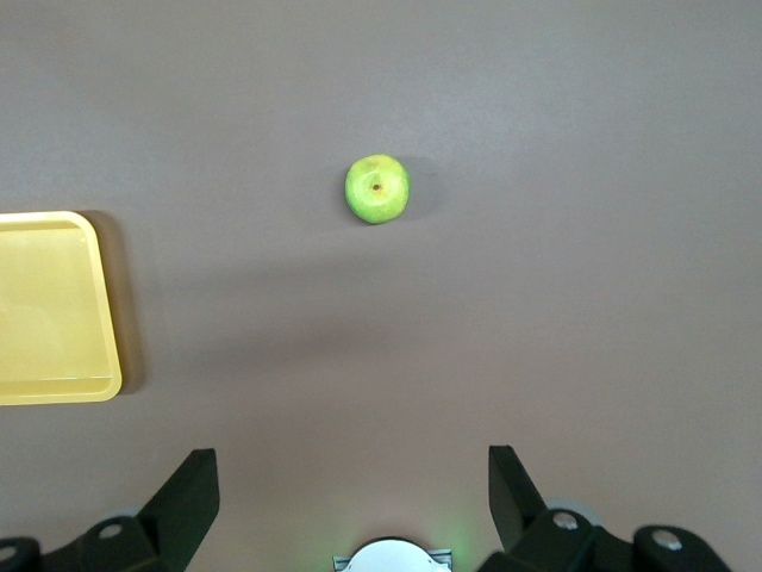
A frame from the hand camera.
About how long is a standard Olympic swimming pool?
50 metres
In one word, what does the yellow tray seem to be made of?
Plastic
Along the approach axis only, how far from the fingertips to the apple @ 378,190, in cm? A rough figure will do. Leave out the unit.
39
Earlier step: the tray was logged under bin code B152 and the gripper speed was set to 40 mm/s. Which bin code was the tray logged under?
B152
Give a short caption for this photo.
Green apple and yellow tray below a gripper
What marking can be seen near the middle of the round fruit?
A small brown spot
